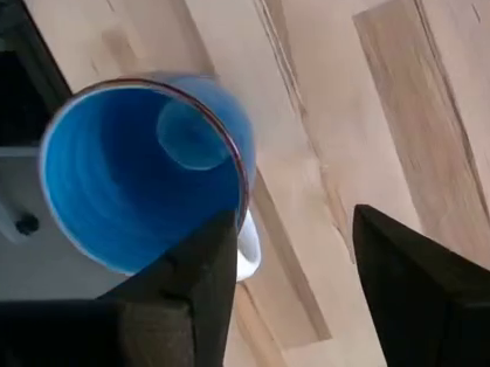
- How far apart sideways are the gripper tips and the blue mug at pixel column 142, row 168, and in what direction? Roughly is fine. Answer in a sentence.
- Measured left/right from the fingertips, the blue mug at pixel column 142, row 168 sits 3 inches to the left.
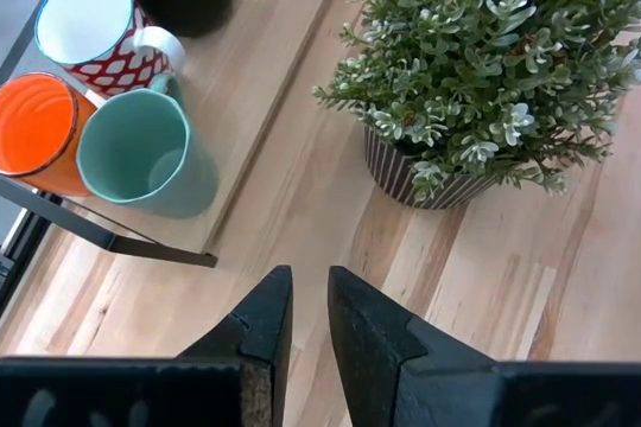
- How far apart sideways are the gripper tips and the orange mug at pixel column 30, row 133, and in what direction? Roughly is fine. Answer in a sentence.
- Measured left/right from the fingertips, the orange mug at pixel column 30, row 133 sits 8 inches to the left.
